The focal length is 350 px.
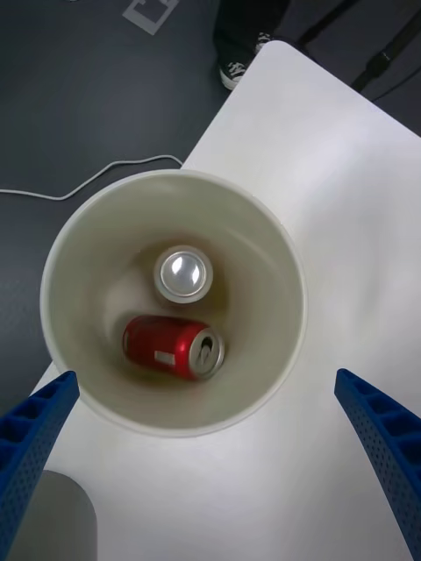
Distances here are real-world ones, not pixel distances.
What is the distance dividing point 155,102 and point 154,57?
0.208 meters

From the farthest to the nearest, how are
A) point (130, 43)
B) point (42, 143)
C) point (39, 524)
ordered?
point (130, 43) → point (42, 143) → point (39, 524)

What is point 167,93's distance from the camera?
1.386m

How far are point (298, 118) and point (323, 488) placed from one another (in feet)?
2.017

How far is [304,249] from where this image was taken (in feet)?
1.880

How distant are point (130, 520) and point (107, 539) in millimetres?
33

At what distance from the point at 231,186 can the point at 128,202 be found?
89 millimetres

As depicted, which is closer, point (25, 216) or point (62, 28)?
point (25, 216)

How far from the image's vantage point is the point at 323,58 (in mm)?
1606

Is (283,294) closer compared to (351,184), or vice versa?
(283,294)

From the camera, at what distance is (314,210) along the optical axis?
59.3 centimetres

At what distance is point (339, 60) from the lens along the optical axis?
1.616 meters

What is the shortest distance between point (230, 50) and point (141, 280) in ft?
4.449

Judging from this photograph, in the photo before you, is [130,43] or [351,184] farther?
[130,43]

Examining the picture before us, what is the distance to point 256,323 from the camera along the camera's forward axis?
0.364 m

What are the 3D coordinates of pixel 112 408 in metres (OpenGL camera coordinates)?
(-0.069, -0.090, -0.247)

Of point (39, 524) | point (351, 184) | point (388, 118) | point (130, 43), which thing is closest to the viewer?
point (39, 524)

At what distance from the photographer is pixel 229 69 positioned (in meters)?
1.384

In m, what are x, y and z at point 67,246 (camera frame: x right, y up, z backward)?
(-0.107, 0.027, -0.258)

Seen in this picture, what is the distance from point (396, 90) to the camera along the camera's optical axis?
1641 millimetres

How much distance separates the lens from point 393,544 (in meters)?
0.510

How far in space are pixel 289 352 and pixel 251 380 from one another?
0.153 feet

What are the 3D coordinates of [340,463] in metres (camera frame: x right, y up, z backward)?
(0.198, -0.273, -0.515)
